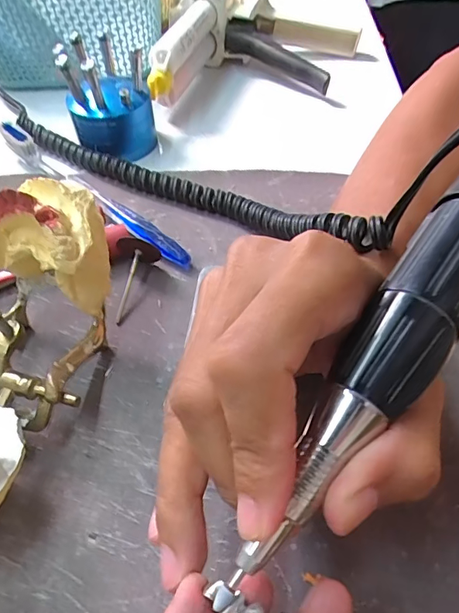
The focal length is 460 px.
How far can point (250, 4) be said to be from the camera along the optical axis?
1.341 feet

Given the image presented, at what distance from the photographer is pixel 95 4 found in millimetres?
363

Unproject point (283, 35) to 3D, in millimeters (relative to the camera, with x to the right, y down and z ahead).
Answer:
(50, -250, 441)

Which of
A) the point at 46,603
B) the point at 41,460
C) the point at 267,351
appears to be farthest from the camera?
the point at 41,460

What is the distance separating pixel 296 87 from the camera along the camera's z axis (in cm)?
39.7

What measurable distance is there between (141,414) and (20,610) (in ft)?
0.283

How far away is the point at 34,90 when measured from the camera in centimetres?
40.8

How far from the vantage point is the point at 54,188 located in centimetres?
19.7

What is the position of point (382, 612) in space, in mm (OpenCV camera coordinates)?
(55, 109, 157)

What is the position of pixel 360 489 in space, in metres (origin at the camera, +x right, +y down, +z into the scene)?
(0.033, 0.046, 0.112)

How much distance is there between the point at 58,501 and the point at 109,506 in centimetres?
2.2

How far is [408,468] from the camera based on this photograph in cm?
11.5

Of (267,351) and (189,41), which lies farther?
(189,41)

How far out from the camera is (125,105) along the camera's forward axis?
0.319 metres

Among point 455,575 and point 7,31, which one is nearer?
point 455,575

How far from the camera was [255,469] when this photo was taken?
0.350 ft

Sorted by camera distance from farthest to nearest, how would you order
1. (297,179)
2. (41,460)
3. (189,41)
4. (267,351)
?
(189,41), (297,179), (41,460), (267,351)

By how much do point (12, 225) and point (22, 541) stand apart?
0.430 ft

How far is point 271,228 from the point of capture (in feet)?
0.856

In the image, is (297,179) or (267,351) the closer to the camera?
(267,351)

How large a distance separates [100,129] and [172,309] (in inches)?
6.12

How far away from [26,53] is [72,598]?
0.402m

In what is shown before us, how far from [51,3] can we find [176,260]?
247 millimetres
